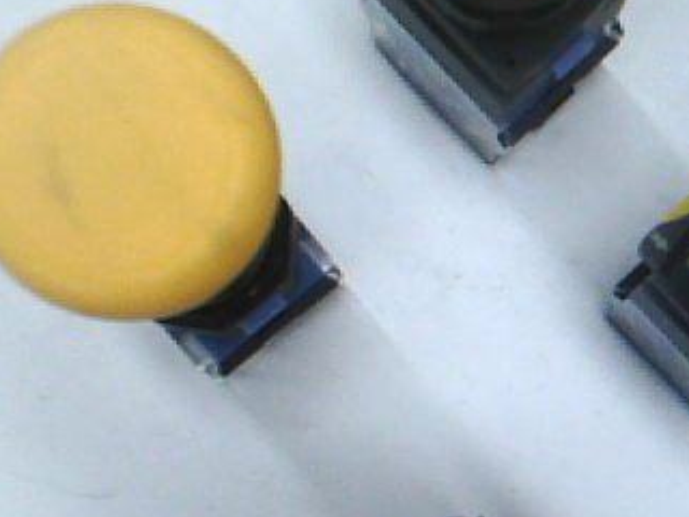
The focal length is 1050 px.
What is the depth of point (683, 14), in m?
0.203
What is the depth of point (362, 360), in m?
0.198
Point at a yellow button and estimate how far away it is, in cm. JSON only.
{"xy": [123, 160], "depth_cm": 12.7}
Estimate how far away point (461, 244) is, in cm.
20.0
